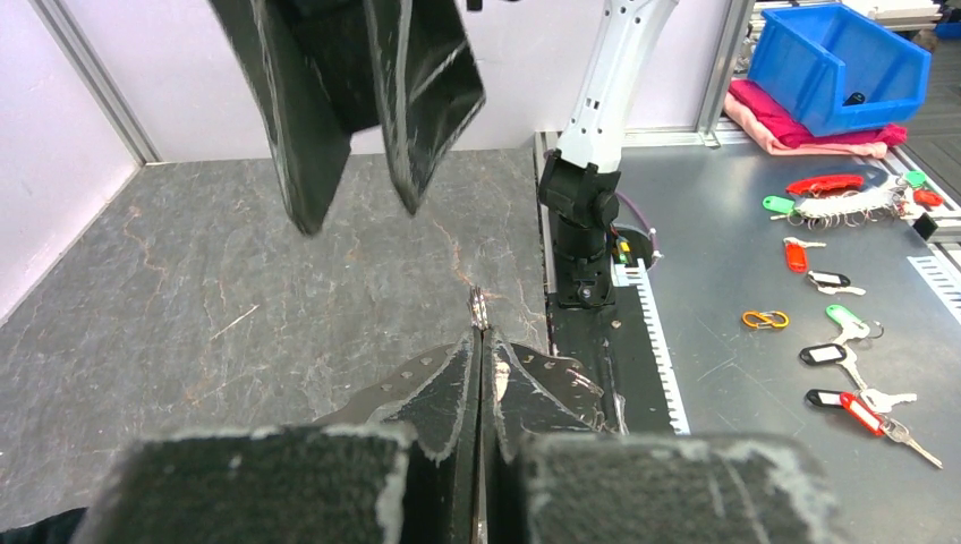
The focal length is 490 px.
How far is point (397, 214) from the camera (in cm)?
74.3
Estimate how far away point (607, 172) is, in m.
0.533
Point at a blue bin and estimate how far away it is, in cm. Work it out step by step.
Location: (828, 56)
Edges: (763, 33), (911, 116)
Span in pixels = sqrt((911 - 763)^2 + (116 - 33)^2) = 170 px
Real span ≈ 26.0 cm
Distance = focal length * real span / span in pixels = 490 * 26.0 / 170 = 74.9 cm
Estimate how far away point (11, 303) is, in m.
0.658
